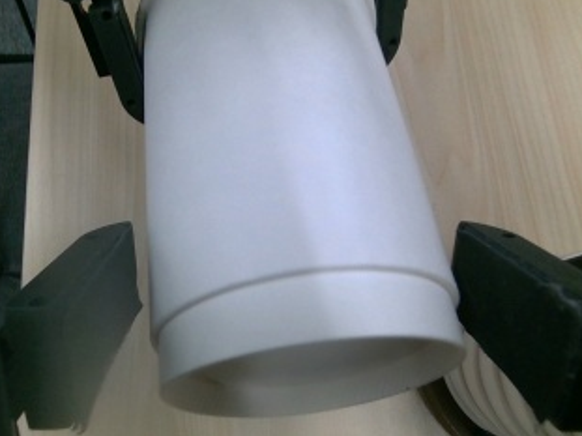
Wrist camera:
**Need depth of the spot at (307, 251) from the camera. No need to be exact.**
7 cm

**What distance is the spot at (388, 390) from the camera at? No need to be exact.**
10 cm

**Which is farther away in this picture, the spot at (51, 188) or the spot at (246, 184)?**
the spot at (51, 188)

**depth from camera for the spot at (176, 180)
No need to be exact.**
9 cm

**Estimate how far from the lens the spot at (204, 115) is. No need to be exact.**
10 cm

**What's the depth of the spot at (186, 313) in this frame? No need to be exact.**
8 cm

